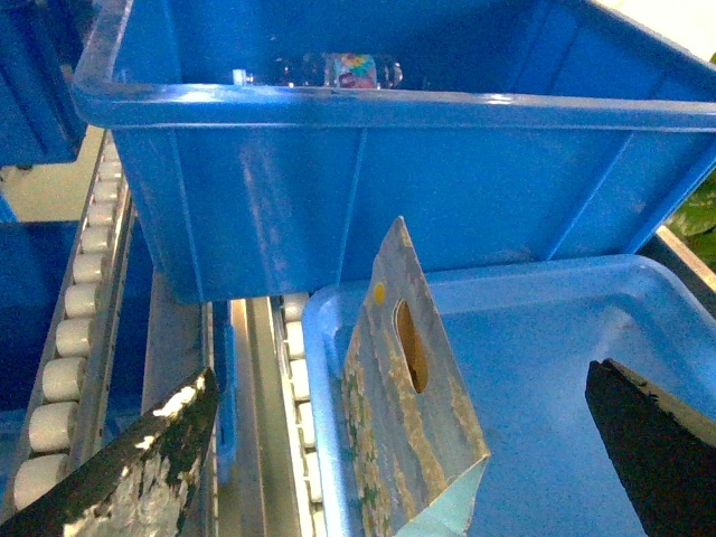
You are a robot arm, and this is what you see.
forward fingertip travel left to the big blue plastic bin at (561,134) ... 230 millimeters
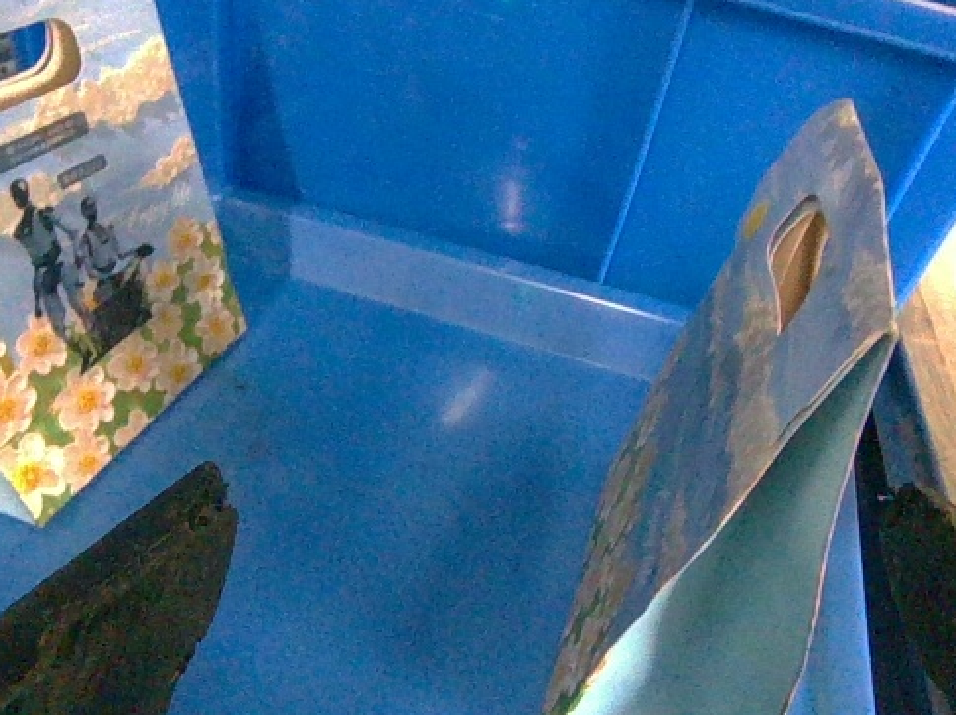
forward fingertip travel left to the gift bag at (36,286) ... 137 millimeters
